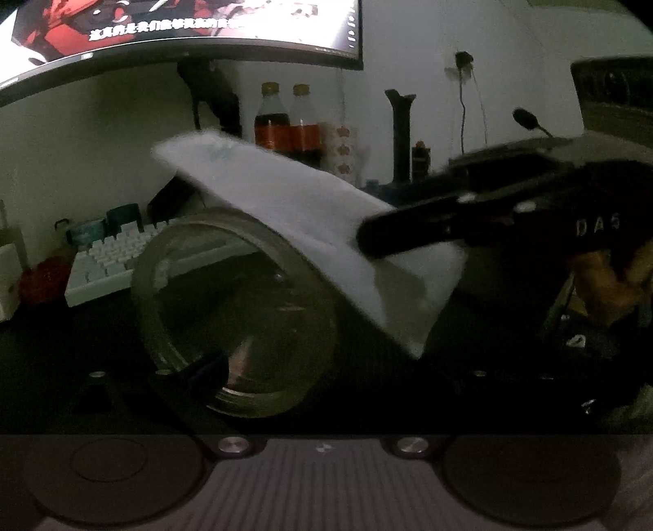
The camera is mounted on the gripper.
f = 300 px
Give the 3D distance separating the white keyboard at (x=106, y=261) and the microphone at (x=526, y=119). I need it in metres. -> My estimate is 0.581 meters.
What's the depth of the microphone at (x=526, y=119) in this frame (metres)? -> About 0.335 meters.
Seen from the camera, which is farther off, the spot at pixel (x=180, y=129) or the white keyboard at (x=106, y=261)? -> Looks like the spot at pixel (x=180, y=129).
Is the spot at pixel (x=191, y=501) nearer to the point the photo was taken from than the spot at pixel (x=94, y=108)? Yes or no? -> Yes
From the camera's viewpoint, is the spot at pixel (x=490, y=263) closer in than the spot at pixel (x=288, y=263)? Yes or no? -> No
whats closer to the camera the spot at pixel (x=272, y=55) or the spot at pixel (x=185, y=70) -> The spot at pixel (x=272, y=55), I think.
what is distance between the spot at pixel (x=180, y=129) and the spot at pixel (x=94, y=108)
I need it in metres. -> Around 0.184 meters, point to point.
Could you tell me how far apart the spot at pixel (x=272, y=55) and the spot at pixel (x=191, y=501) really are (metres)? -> About 0.447 meters apart.
